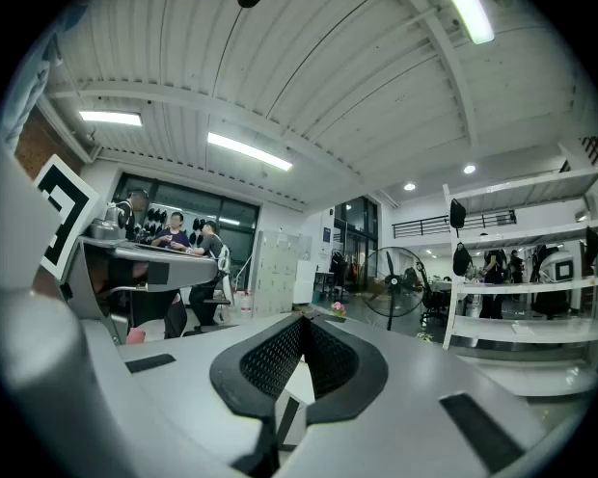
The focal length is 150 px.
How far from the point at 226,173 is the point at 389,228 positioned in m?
7.26

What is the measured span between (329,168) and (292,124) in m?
0.87

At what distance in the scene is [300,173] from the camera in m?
2.71

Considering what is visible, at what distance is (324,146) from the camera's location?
193.8 centimetres

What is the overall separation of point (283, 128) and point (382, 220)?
21.056 ft

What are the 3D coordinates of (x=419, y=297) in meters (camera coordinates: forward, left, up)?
(1.214, -1.278, -0.621)

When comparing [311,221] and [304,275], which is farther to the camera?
[311,221]

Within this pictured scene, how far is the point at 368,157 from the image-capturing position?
2.01 m

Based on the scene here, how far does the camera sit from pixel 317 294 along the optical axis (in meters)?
3.47

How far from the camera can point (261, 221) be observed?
11.263 ft

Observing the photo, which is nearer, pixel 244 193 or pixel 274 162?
pixel 274 162

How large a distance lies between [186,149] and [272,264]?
2791mm

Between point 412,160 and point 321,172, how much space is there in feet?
5.14

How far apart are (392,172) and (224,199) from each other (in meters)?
3.62

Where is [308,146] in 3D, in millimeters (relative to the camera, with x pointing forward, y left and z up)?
(1888, -124, 1322)

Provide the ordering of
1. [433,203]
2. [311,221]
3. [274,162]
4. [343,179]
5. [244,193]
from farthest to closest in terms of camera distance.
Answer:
[433,203], [311,221], [244,193], [343,179], [274,162]

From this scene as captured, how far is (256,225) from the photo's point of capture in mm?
3673

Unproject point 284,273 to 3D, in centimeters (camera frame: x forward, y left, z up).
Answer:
(312.2, 32.8, -74.9)

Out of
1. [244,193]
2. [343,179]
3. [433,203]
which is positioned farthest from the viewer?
[433,203]

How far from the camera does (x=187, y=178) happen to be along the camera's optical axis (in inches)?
102.42

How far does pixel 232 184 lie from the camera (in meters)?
3.08

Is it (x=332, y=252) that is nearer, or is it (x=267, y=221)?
(x=267, y=221)

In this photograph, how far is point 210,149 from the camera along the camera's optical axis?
2.11 m
